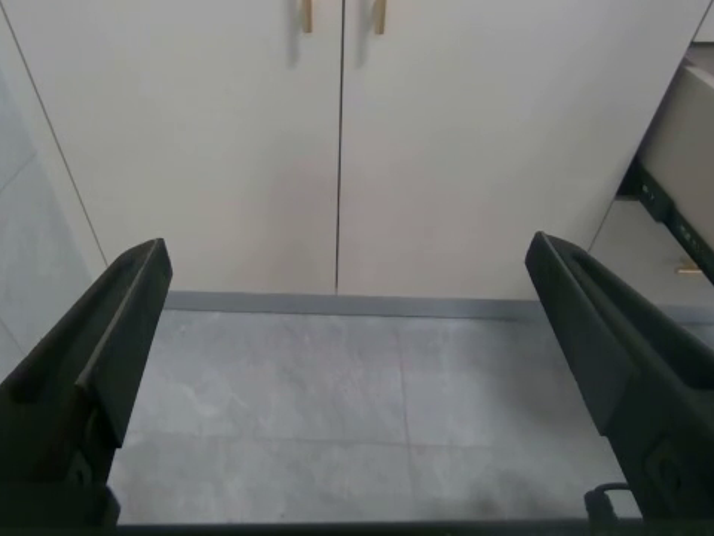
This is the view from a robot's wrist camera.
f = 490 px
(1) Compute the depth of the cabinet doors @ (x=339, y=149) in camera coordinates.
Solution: ~27.5 in
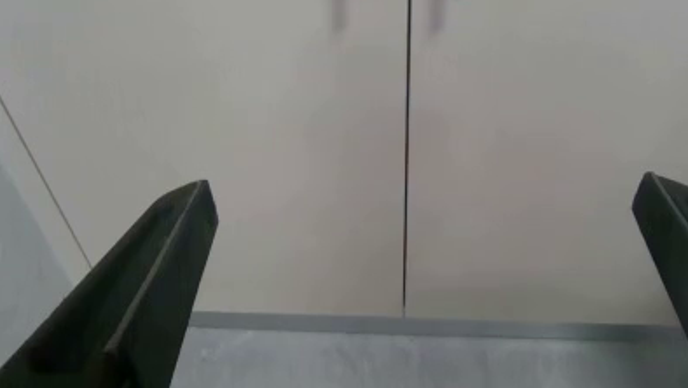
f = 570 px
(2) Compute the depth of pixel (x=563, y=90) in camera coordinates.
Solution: ~20.6 in
